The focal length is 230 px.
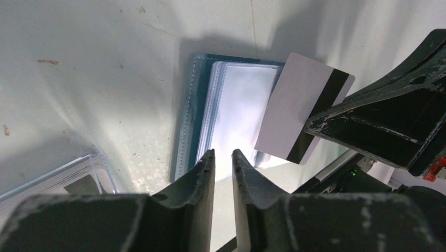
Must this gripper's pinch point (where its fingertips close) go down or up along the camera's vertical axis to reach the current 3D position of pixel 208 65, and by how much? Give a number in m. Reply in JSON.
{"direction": "up", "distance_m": 0.057}

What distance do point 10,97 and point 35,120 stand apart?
0.01m

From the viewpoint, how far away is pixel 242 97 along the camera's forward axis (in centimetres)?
16.2

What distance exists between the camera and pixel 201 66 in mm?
139

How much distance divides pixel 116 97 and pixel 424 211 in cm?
38.1

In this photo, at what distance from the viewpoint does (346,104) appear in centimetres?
17.2

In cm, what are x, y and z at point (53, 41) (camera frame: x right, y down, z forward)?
(-7.5, -3.8, 9.8)

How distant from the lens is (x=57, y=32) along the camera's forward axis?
98 mm

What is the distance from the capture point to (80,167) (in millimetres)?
129

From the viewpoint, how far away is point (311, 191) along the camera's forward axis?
0.33m

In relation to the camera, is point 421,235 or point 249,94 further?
point 249,94

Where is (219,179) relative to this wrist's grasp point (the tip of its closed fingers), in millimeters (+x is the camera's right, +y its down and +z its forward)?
(-3, 27, 45)

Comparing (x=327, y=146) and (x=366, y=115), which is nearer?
(x=366, y=115)

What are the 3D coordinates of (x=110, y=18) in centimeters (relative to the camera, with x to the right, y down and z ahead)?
(-5.4, -5.2, 10.7)

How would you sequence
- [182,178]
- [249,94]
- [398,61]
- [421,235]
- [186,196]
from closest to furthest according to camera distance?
[421,235]
[186,196]
[182,178]
[249,94]
[398,61]

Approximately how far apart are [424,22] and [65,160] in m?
0.46

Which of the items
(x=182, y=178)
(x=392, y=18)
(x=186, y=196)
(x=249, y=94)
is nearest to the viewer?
(x=186, y=196)

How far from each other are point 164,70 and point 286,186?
0.23 meters

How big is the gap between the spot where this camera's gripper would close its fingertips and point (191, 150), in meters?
0.02

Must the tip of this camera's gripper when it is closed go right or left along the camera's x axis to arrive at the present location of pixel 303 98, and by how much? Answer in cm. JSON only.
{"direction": "right", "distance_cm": 6.4}

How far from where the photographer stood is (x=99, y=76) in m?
0.12

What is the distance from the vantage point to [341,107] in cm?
17.3

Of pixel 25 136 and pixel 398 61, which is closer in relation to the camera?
pixel 25 136

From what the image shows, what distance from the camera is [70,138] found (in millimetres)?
119

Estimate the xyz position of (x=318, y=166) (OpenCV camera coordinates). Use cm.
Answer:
(13.5, 5.7, 32.5)

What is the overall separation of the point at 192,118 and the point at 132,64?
4.8 cm
